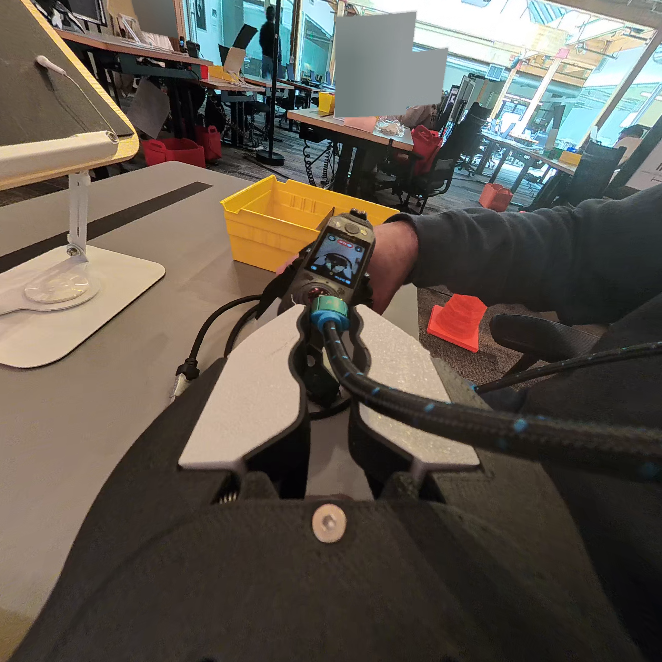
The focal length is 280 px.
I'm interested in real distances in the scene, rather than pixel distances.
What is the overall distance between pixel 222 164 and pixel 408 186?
219.6cm

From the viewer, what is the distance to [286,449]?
2.70 inches

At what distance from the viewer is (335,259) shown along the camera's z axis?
200 mm

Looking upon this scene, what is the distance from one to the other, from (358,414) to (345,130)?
6.231ft

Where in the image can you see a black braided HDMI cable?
[411, 404]

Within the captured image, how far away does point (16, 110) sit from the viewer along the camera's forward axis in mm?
263

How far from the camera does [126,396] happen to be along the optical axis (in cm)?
28.5

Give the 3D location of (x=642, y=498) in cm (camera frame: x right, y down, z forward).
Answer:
(21.0, 11.2, 18.7)

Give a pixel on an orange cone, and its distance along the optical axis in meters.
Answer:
[459,322], 1.558 meters

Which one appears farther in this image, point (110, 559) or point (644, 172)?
point (644, 172)

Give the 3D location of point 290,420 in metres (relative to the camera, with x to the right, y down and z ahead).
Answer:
(-0.010, 0.023, 0.072)

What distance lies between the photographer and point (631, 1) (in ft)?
13.880

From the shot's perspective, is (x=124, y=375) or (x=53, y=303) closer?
(x=124, y=375)

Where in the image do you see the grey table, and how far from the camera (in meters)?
[90,411], 0.267 meters

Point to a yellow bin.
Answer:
(283, 218)

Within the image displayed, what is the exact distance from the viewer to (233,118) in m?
3.613

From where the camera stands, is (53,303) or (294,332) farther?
(53,303)

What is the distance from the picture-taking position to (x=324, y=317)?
123mm

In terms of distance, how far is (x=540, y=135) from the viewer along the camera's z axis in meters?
4.898

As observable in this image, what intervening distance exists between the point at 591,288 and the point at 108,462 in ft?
1.773

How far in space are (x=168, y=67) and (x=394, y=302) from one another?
3.013m
